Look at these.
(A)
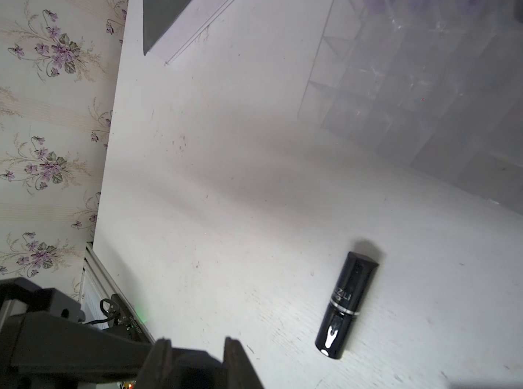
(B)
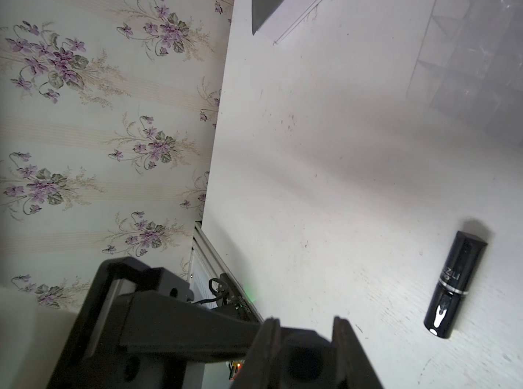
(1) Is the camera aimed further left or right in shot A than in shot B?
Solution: right
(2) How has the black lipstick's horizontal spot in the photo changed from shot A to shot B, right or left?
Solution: right
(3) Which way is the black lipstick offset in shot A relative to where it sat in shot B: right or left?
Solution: left
